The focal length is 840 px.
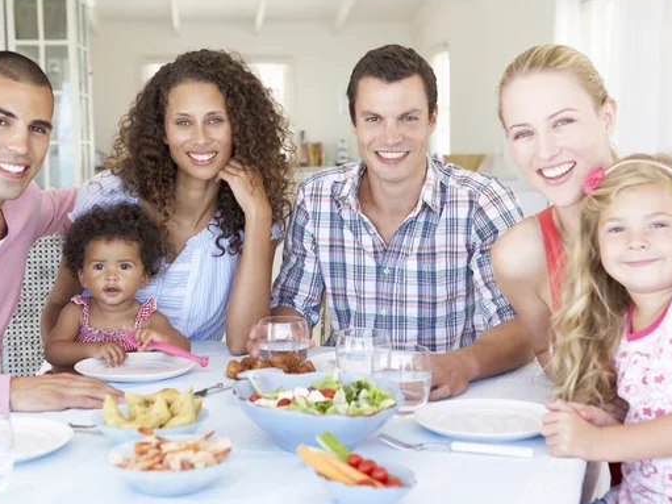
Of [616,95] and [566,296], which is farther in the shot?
[616,95]

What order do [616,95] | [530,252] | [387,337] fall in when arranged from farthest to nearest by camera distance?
[616,95] → [530,252] → [387,337]

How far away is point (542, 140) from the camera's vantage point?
5.58 feet

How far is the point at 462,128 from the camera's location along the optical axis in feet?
27.6

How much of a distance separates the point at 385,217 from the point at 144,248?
26.0 inches

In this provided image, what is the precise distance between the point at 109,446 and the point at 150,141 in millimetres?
1232

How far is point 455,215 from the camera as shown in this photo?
225 cm

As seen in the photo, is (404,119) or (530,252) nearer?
(530,252)

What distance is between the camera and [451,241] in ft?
7.39

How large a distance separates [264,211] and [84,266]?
0.48m

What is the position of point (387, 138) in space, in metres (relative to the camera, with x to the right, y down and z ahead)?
(0.13, -0.29, 2.19)

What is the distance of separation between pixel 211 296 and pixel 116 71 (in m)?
9.70

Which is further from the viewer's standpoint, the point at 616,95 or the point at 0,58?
the point at 616,95

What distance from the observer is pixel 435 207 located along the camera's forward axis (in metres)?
2.24

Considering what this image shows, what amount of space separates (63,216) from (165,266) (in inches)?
14.9

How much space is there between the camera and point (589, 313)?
1.59m

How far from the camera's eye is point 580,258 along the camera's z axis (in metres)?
1.60

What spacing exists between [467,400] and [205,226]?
3.48 ft

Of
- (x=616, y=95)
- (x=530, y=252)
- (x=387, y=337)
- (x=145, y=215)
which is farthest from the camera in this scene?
(x=616, y=95)

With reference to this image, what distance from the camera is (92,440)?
1.30m

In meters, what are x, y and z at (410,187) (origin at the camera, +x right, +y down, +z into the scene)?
(0.20, -0.17, 2.27)

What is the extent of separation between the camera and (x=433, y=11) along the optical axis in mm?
9913

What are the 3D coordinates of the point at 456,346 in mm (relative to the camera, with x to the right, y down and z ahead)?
(331, 259, 2308)
